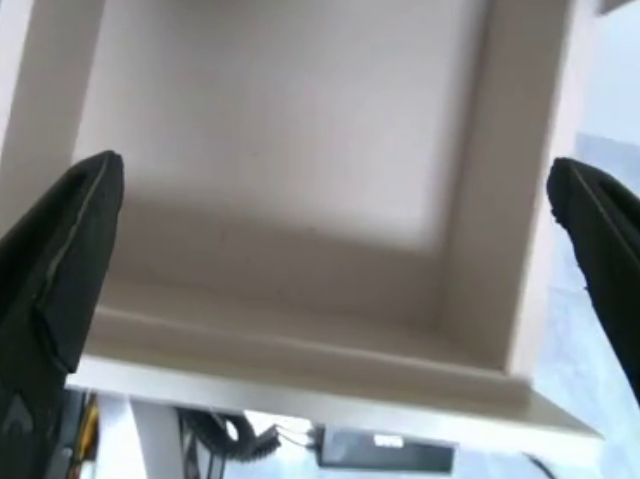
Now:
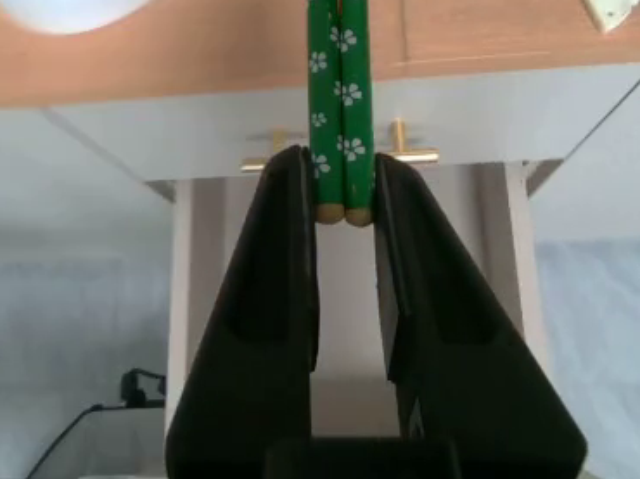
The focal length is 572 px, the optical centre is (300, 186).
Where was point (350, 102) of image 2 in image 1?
moved
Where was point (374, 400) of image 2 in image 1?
[274, 253]
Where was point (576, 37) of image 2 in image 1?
out of view
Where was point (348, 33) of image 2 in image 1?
out of view
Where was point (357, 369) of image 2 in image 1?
[260, 209]
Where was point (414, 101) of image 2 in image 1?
out of view
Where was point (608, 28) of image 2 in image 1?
out of view
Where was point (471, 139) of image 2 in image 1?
out of view
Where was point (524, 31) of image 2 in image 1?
out of view
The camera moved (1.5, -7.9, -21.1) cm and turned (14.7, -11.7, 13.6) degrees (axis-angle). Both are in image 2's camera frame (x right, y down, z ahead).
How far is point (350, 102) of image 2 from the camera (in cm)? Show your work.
Match in image 1: it moved, so can't triangulate
Depth by eye ~ 13.1 cm
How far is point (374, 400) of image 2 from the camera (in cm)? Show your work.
Match in image 1: (274, 253)
Lens distortion: small
Without the rotation = (274, 253) rotated by (-14.7, 11.7, -13.6) degrees = (430, 401)
Disparity in x = 430 - 374 = 56 px
Pixels from centre = 430 - 300 = 130 px
Depth = (focal length * move right - pixels from centre * move ahead) / disparity = (572 * 1.5 - 130 * (-21.1)) / 56 = (858 - (-2743)) / 56 = 3601 / 56 = 64.3 cm
